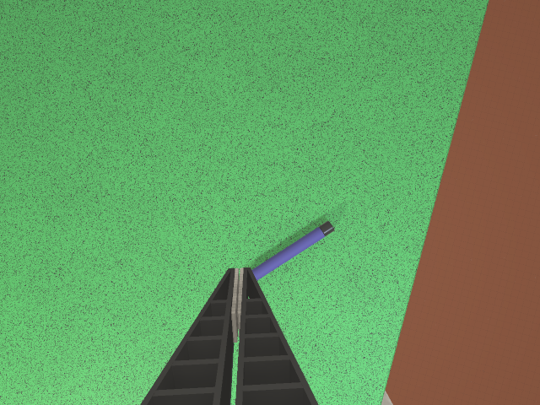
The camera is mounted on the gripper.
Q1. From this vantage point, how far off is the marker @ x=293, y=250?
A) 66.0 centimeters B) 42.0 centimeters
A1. B

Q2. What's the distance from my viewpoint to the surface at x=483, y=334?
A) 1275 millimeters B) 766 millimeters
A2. A

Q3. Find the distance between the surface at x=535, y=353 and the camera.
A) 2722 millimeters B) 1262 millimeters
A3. B

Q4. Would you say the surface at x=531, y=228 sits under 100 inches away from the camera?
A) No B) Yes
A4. B

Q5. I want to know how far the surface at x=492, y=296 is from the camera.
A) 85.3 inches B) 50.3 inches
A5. B

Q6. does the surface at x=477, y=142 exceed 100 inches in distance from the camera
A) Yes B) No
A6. B

